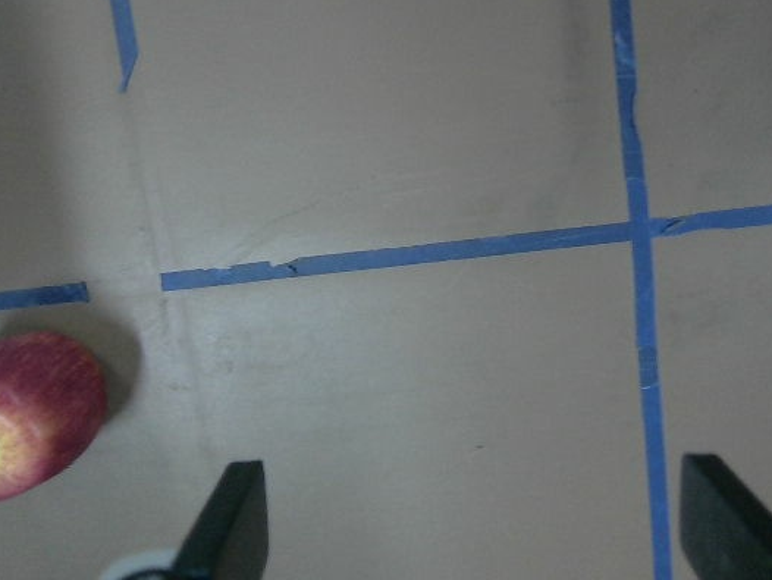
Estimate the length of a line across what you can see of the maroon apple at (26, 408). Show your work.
Actual size ≈ 7.4 cm
Edges: (26, 335), (26, 491)
Size in pixels = 491 − 335 = 156 px
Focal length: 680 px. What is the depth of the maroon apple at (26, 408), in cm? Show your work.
Distance = focal length × actual size ÷ size in pixels = 680 × 7.4 ÷ 156 = 32.3 cm
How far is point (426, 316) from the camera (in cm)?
35.6
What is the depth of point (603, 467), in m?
0.37
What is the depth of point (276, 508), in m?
0.38
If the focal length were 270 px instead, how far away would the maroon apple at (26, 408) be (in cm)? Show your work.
Distance = focal length × actual size ÷ size in pixels = 270 × 7.4 ÷ 156 = 12.8 cm
